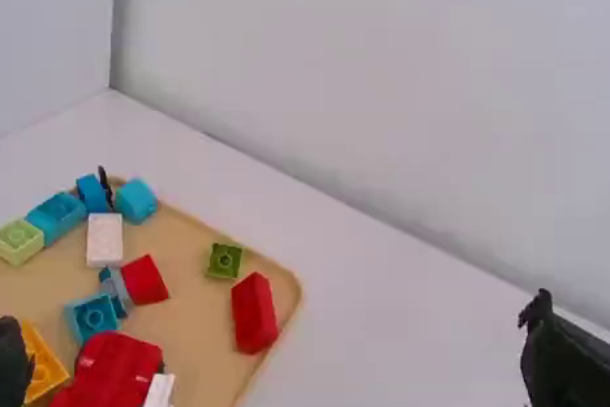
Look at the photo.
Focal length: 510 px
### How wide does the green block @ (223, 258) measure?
32 millimeters.

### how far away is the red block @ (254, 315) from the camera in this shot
436 millimeters.

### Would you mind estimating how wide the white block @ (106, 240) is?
34 millimeters.

